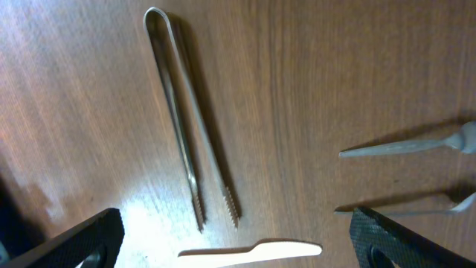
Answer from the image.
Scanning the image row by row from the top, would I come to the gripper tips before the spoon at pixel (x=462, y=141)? No.
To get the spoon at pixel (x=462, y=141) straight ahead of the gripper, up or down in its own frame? Down.
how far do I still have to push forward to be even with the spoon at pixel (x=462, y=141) 12.5 centimeters.
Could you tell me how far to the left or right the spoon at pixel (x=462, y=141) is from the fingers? Right: 20.7 centimeters.
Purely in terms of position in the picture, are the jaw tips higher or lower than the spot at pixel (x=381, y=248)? Higher.
